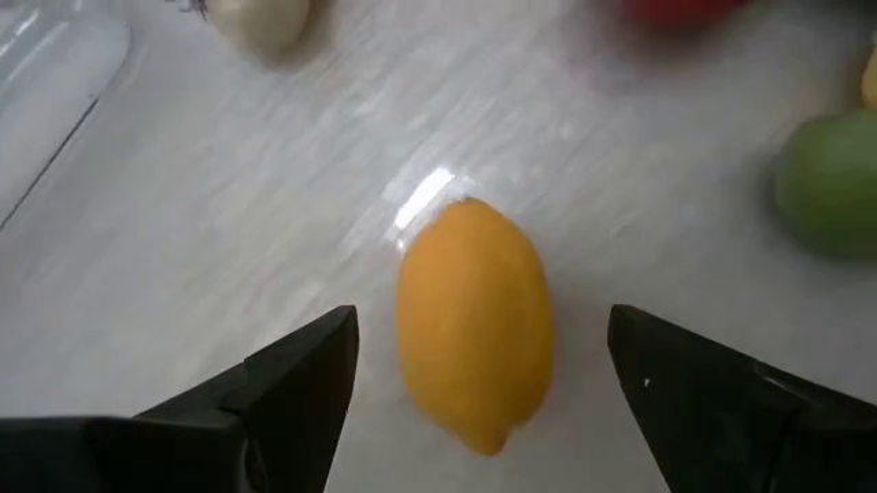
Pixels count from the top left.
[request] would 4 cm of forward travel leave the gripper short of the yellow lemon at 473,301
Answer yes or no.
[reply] no
